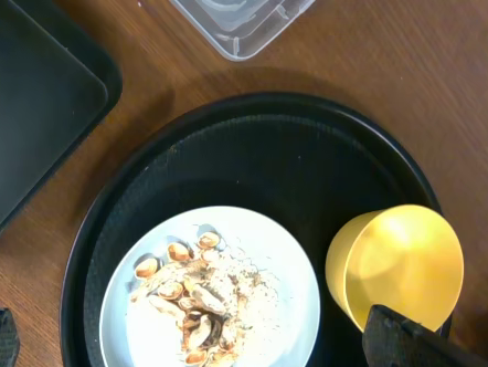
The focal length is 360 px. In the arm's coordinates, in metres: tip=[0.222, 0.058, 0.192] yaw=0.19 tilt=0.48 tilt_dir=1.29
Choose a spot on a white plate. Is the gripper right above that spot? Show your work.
White plate: at (138, 346)
Going straight down, the gripper lands at: (134, 233)
Offset right in the picture: about 0.003 m
Offset up in the picture: about -0.094 m
Picture right, in the arm's axes = (cos(yaw), sin(yaw)) = (cos(0.19), sin(0.19)) = (0.982, 0.189)
Picture up, in the arm's axes = (-sin(yaw), cos(yaw)) = (-0.189, 0.982)
Move = offset right * picture right + offset up * picture up = 0.003 * (0.982, 0.189) + (-0.094) * (-0.189, 0.982) = (0.021, -0.092) m
Target = tip + move = (0.222, 0.058) + (0.021, -0.092) = (0.243, -0.034) m
Length of the move = sqrt(0.021^2 + (-0.092)^2) = 0.094 m
Lined up (within 0.02 m)? 0.094 >= 0.02, so no
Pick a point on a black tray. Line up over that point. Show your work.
Black tray: at (279, 155)
Going straight down, the gripper lands at: (134, 233)
Offset right in the picture: about 0.127 m
Offset up in the picture: about 0.067 m
Picture right, in the arm's axes = (cos(yaw), sin(yaw)) = (cos(0.19), sin(0.19)) = (0.982, 0.189)
Picture up, in the arm's axes = (-sin(yaw), cos(yaw)) = (-0.189, 0.982)
Move = offset right * picture right + offset up * picture up = 0.127 * (0.982, 0.189) + 0.067 * (-0.189, 0.982) = (0.112, 0.090) m
Target = tip + move = (0.222, 0.058) + (0.112, 0.090) = (0.334, 0.148) m
Length of the move = sqrt(0.112^2 + 0.090^2) = 0.144 m
Already lined up (within 0.02 m)? 0.144 >= 0.02, so no
